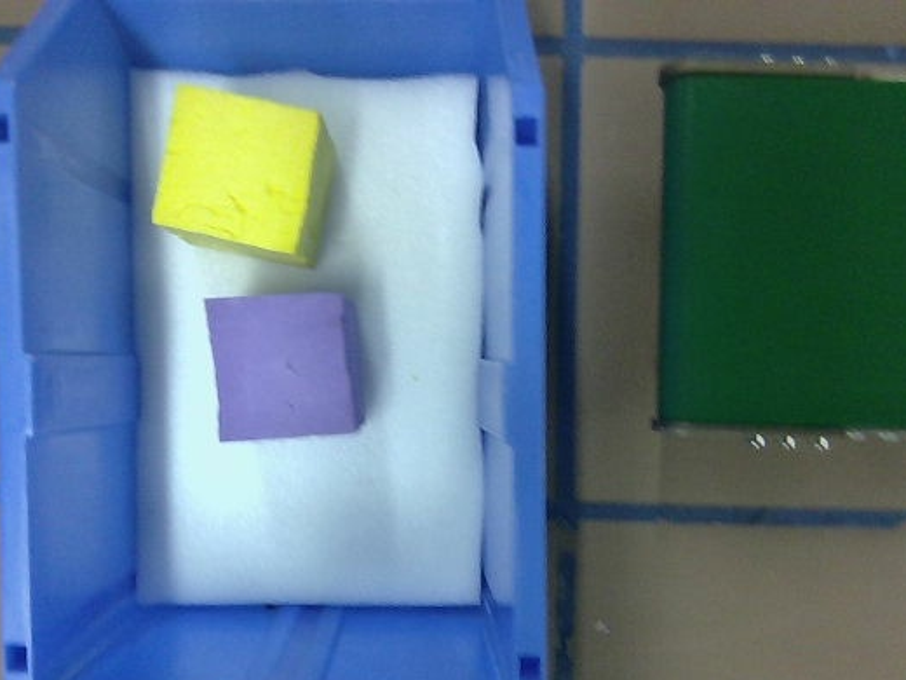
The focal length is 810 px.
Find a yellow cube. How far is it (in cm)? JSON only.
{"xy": [248, 166], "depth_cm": 33.4}
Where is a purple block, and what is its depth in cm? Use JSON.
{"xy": [286, 349], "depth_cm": 33.6}
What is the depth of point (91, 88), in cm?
35.3
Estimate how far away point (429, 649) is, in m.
0.359
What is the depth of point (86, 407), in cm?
34.3
